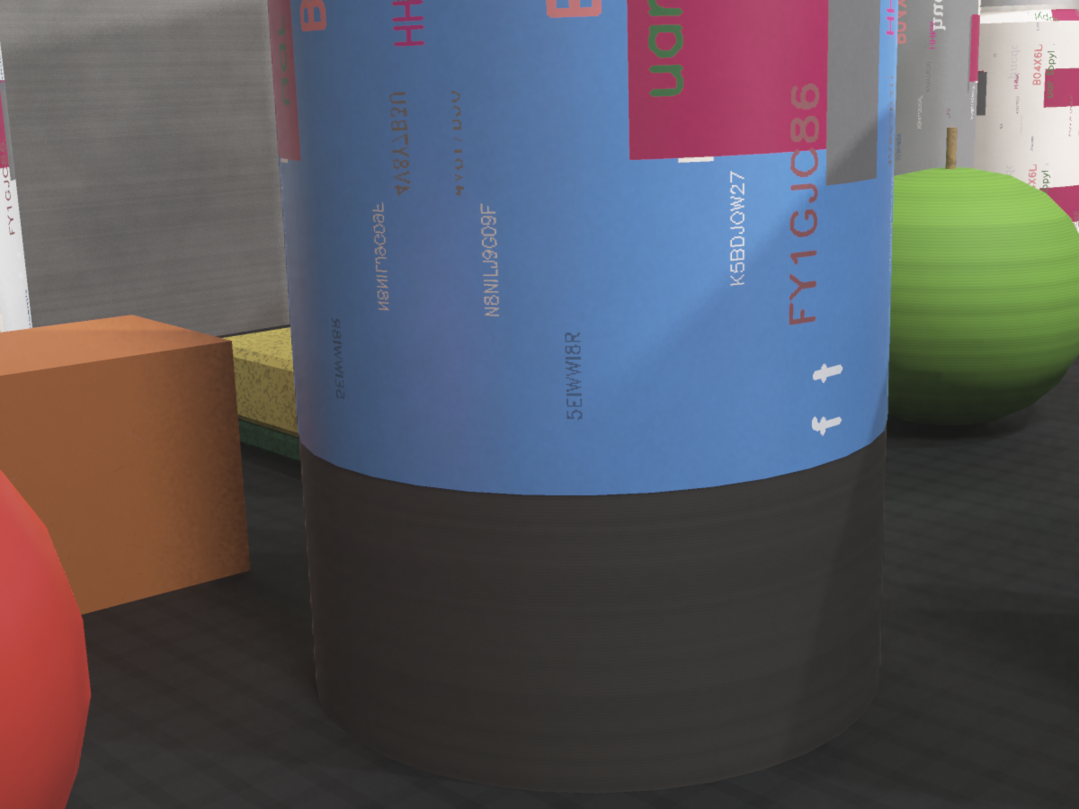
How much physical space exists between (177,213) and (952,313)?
40.1 cm

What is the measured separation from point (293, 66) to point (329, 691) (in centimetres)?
8.8

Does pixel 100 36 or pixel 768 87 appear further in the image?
pixel 100 36

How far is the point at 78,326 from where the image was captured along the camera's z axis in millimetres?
281

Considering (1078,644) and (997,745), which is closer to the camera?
(997,745)

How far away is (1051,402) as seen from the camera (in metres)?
0.385

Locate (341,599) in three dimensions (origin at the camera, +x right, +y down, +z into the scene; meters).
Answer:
(-0.027, 0.027, 0.195)

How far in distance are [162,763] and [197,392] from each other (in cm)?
8.3

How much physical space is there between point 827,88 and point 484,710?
8.9 cm

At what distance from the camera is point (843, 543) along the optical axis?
0.622 ft

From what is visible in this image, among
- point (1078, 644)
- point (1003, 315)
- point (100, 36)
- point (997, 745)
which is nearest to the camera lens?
point (997, 745)

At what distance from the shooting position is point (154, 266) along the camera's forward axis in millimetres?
625

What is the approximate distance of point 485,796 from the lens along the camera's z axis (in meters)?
0.182

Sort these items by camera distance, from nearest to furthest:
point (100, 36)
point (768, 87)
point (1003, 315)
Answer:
point (768, 87)
point (1003, 315)
point (100, 36)

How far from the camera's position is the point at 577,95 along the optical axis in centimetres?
16.2

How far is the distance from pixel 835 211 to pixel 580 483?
1.85 inches

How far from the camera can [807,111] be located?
17.1 centimetres

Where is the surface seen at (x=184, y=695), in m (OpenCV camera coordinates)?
(-0.054, 0.044, 0.215)

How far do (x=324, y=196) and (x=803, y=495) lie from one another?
7.3 cm

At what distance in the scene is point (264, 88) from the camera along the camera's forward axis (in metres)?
0.651

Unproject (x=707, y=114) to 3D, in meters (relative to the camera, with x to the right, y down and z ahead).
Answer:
(0.020, -0.034, 0.164)

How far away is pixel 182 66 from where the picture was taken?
62.1 cm

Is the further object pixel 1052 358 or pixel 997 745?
pixel 1052 358
